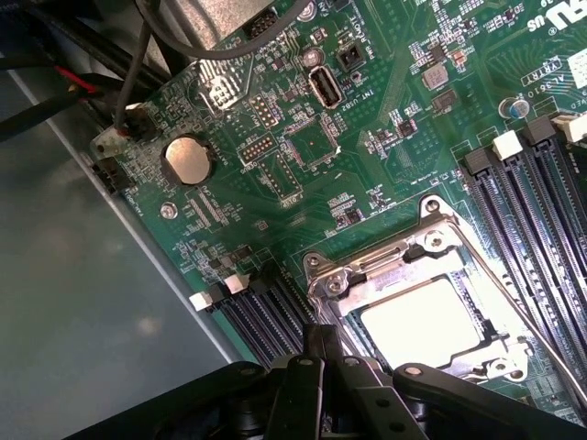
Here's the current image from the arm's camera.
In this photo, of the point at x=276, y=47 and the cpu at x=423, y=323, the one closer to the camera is the point at x=276, y=47.
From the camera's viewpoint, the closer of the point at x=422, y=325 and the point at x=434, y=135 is the point at x=434, y=135.
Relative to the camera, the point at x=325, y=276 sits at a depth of 6 inches.
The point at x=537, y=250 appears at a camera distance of 6 inches.
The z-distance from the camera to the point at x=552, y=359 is 6 inches.
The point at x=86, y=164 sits 6 inches from the camera.
